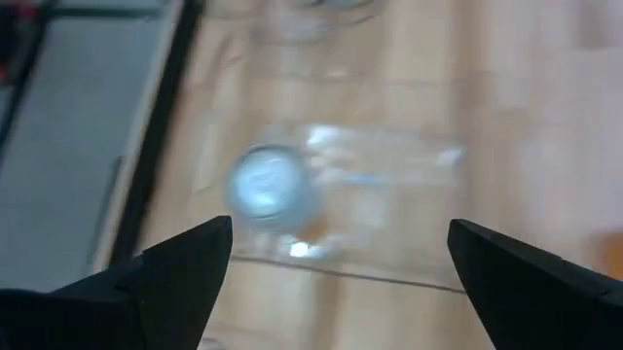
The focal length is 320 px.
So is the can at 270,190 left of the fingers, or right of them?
Left
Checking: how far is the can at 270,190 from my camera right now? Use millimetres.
201 millimetres
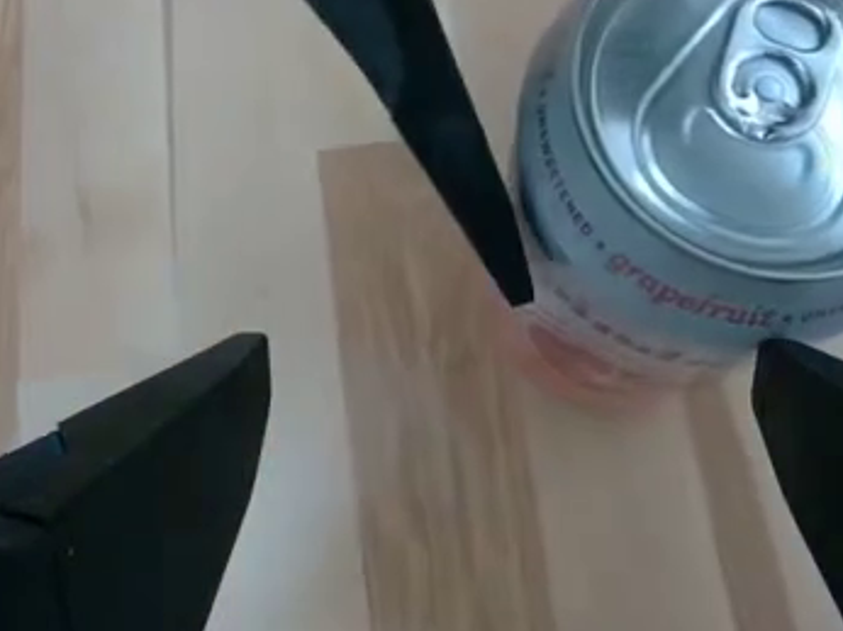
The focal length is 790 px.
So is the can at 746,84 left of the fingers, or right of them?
Right
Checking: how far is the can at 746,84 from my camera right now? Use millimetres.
107 millimetres
